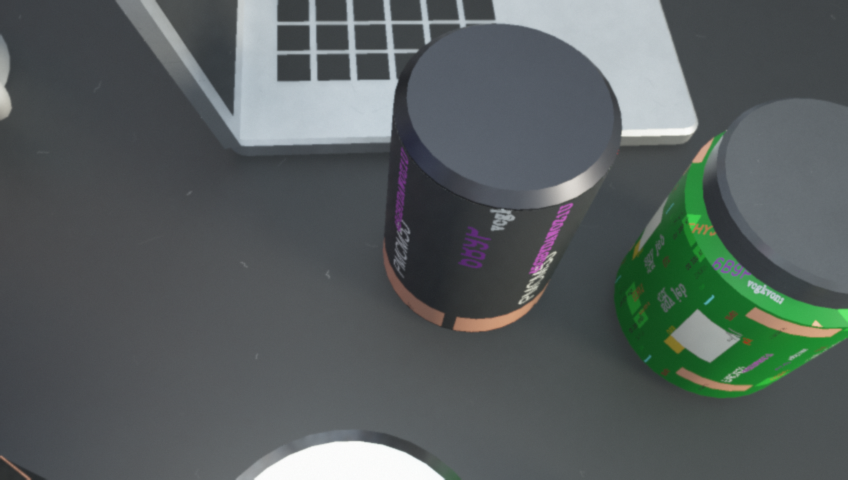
Q1. The can at 492,170: how wide?
A1. About 7.1 centimetres.

Q2. Tell me how far into the scene the jar at 745,254 sits, measured from the camera.
A2. About 23.0 centimetres.

